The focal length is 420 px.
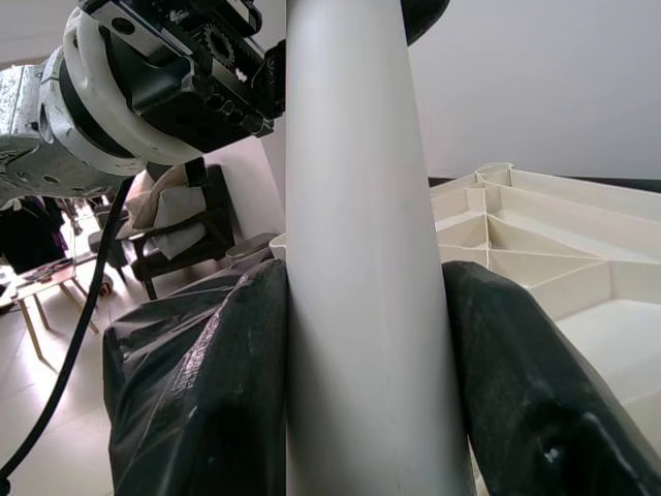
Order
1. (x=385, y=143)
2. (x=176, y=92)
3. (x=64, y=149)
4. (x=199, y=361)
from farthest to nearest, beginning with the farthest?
(x=64, y=149) → (x=176, y=92) → (x=385, y=143) → (x=199, y=361)

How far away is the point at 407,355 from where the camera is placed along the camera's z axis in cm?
7.2

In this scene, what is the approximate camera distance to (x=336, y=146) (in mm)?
88

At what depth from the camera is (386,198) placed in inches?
3.29

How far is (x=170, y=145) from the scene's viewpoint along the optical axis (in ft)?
0.529

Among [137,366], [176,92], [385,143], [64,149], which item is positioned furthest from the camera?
[137,366]

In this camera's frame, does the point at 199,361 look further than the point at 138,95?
No

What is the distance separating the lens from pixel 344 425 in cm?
7.0

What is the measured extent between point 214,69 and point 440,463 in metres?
0.122

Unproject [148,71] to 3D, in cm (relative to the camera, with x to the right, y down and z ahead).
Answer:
(-5.8, -5.4, 13.3)

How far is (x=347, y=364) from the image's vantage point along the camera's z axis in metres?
0.072

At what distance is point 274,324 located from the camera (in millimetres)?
74

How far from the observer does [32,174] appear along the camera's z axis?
204 mm

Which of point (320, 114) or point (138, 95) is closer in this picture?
point (320, 114)

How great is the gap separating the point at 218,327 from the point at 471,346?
4.2 cm

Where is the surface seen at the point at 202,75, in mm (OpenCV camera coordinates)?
(-39, -50, 127)

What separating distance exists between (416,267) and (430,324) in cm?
1.1

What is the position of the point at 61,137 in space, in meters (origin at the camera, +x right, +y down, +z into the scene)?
(-0.112, -0.043, 0.174)

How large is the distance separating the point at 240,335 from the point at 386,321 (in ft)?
0.084

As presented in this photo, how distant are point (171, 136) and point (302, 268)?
101mm

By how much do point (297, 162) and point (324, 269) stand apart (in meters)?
0.027

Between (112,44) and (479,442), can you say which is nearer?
(479,442)

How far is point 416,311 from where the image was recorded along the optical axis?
2.98 inches
